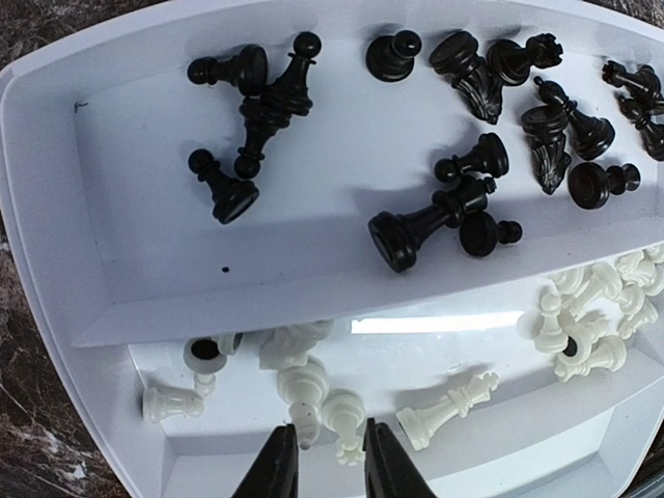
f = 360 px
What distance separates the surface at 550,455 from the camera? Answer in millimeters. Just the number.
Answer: 166
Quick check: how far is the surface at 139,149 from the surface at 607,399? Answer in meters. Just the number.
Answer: 0.226
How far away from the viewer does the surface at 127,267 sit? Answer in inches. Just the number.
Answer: 4.5
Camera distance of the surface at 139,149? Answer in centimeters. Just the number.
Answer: 10.5
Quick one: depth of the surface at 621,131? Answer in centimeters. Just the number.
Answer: 11.7
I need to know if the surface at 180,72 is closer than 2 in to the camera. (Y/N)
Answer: N
